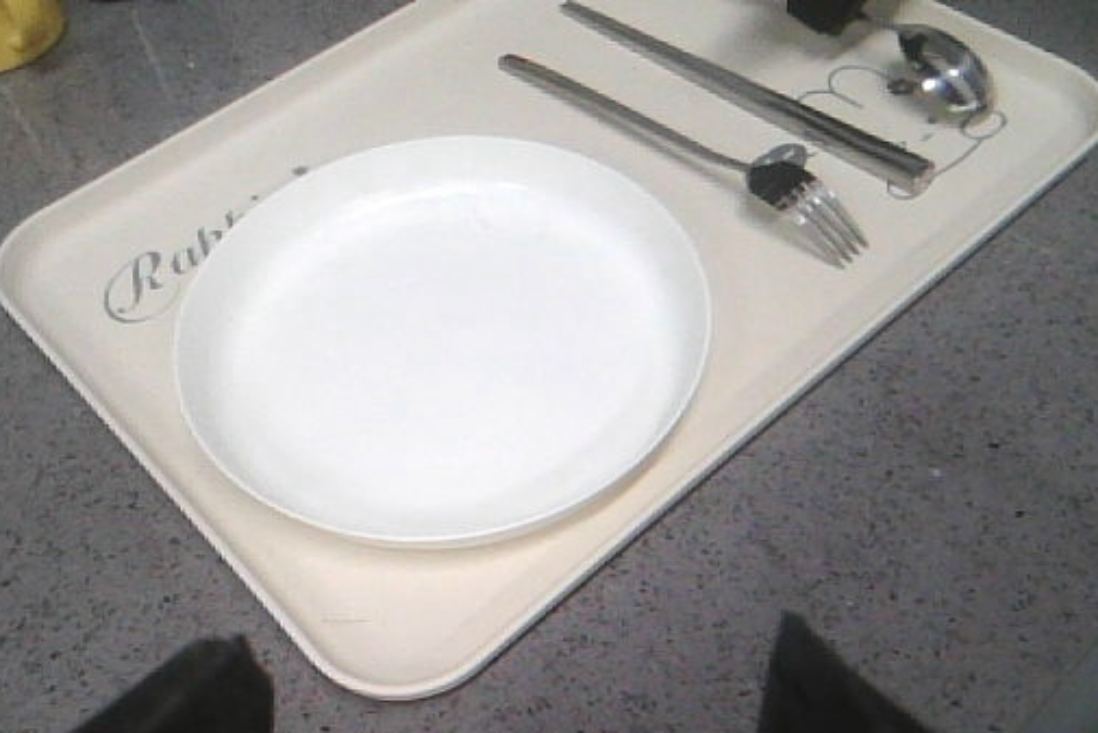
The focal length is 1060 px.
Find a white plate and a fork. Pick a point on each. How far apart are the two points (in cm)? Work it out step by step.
White plate: pixel (446, 336), depth ≈ 38.1 cm
Fork: pixel (775, 175), depth ≈ 40.0 cm
Difference across the image ≈ 13.7 cm
Depth difference = 40.0 - 38.1 = 1.9 cm
Straight-line distance = sqrt(difference across the image^2 + depth difference^2) = sqrt(13.7^2 + 1.9^2) = 13.8 cm
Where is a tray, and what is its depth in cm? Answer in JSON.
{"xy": [392, 620], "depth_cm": 32.1}
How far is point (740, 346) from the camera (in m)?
0.373
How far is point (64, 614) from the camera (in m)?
0.333
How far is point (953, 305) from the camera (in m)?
0.379
